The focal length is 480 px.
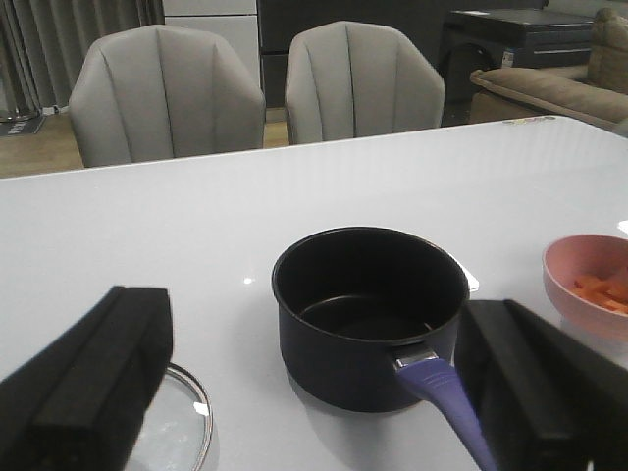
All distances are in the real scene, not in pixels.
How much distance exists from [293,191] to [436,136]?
36.9cm

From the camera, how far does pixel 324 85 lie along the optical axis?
4.254ft

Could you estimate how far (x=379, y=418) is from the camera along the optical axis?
387 mm

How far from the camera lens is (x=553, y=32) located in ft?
5.82

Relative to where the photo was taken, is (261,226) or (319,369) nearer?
(319,369)

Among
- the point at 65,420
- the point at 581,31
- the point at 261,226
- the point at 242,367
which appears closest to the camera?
the point at 65,420

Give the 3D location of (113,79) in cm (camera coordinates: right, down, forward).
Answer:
(-47.3, -31.4, 113.7)

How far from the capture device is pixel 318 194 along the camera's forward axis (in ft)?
2.44

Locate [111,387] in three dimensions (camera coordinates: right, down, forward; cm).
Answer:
(-3.2, 2.7, 7.5)

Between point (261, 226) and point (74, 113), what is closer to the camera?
point (261, 226)

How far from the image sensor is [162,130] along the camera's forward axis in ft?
4.04

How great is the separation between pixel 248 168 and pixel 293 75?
0.49 metres

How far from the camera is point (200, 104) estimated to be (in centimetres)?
122.9

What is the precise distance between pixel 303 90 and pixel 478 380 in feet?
3.91

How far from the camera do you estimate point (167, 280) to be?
0.55 meters

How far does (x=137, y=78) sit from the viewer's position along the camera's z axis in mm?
1172

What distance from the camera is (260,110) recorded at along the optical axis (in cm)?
120.2

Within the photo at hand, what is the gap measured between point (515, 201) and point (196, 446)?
0.56 metres

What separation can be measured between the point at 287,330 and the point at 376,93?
3.500ft

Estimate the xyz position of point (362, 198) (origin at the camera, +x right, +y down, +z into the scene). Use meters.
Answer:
(0.072, -0.023, 0.730)

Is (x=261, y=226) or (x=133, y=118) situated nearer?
(x=261, y=226)

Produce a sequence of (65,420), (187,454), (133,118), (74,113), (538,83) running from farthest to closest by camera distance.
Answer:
1. (538,83)
2. (133,118)
3. (74,113)
4. (187,454)
5. (65,420)

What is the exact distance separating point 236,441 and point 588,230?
531 millimetres
